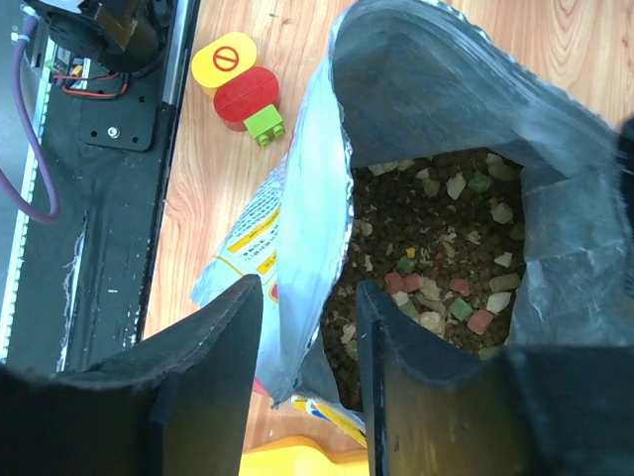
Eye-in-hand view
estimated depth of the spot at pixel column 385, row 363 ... 7.6 centimeters
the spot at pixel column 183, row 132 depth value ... 41.9 centimeters
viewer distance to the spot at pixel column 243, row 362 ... 11.7 centimeters
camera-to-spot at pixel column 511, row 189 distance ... 30.1 centimeters
